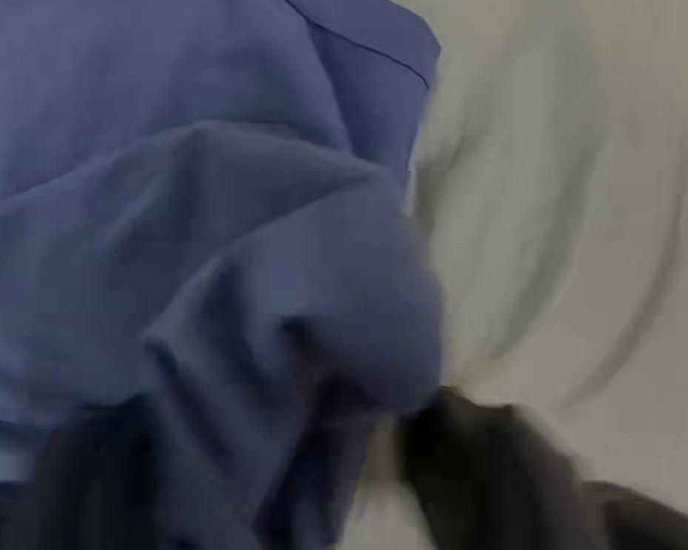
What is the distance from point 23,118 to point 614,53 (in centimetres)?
22.2

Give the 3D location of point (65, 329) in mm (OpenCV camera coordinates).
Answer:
(-82, 19, 108)

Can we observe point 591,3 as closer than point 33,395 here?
No

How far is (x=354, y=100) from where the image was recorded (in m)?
0.12

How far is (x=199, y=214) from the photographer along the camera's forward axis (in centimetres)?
11.4

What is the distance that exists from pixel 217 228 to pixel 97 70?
7.6 centimetres

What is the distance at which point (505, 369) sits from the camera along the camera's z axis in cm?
11.4

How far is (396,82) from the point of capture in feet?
0.40

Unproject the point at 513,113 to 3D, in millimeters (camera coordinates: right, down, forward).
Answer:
(55, -49, 121)

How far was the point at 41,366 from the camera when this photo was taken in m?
0.10

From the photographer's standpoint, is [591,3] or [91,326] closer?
[91,326]

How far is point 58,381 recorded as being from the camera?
10.5 cm

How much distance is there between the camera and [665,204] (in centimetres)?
12.0

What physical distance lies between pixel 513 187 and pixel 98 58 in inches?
5.77

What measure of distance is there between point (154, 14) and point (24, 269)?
10.1 centimetres

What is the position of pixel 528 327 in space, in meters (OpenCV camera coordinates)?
(0.053, 0.016, 0.115)

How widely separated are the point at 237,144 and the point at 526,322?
97 millimetres

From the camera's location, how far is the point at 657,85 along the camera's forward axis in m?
0.13

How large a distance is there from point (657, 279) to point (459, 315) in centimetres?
7.3

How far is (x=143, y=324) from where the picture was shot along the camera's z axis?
110mm
